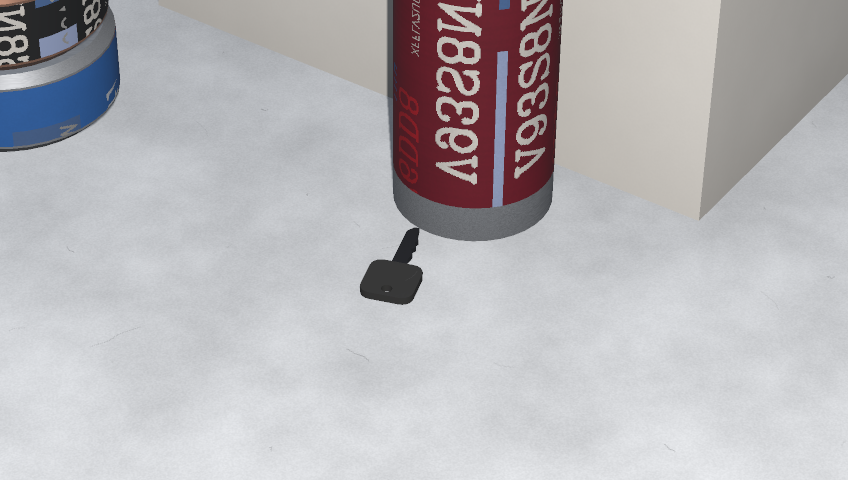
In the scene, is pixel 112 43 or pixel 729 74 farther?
pixel 112 43

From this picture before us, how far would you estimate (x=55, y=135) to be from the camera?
2.928 feet

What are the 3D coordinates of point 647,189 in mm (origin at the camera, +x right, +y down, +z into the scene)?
(83, -19, 870)

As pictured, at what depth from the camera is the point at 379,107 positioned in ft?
3.022

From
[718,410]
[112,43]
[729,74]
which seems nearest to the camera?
[718,410]

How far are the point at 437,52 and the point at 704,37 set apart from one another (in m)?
0.095

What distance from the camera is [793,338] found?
0.810m

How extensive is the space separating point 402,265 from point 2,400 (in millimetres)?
151

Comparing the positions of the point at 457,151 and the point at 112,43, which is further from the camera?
the point at 112,43

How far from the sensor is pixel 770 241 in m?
0.854

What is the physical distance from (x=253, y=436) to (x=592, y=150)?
0.190 m

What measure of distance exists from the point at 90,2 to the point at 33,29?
2.7 centimetres

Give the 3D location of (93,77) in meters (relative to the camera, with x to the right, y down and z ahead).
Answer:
(-0.127, -0.062, 0.893)

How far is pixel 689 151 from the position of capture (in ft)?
2.785

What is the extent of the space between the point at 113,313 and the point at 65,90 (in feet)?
0.359

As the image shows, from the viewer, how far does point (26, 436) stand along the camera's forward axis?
30.17 inches

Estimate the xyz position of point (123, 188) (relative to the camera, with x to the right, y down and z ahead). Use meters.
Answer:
(-0.113, -0.019, 0.876)

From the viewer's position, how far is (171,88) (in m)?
0.930

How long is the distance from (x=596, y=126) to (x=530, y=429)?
0.147m

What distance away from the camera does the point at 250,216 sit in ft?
2.832

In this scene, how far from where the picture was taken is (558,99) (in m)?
0.874

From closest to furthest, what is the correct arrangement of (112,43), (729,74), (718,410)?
(718,410) → (729,74) → (112,43)
